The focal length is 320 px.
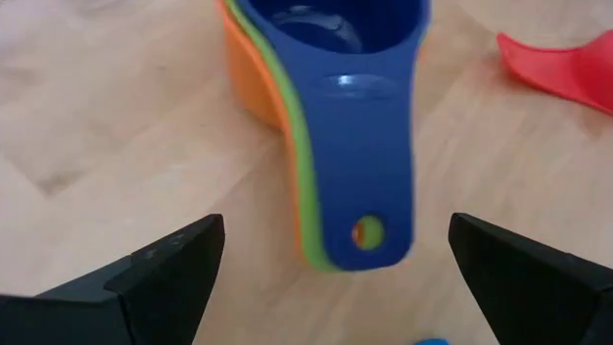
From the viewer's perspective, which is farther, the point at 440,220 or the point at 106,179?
the point at 440,220

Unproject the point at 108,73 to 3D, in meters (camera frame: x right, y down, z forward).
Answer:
(-0.092, -0.046, 0.148)

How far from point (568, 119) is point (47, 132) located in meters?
0.281

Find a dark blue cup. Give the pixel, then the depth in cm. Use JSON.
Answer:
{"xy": [331, 57], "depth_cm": 10.1}

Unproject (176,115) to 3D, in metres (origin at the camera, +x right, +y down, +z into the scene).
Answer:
(-0.060, -0.026, 0.147)

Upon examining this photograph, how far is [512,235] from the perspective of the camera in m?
0.086

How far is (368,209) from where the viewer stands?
0.092m

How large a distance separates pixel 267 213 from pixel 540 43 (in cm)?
22.7

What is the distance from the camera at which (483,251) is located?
0.089 m

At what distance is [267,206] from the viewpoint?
138 mm

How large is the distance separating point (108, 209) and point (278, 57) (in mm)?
90

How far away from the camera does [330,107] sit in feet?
0.312

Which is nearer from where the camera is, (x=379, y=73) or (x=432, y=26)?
(x=379, y=73)

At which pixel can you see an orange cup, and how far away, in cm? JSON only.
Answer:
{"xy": [247, 91], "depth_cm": 14.8}

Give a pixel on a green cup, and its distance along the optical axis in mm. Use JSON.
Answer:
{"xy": [306, 184], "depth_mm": 90}

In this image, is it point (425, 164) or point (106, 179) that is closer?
point (106, 179)

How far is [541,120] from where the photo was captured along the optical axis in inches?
7.54

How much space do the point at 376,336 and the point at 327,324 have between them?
0.068 feet

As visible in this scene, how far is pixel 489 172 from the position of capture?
168 millimetres

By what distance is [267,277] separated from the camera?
0.414ft
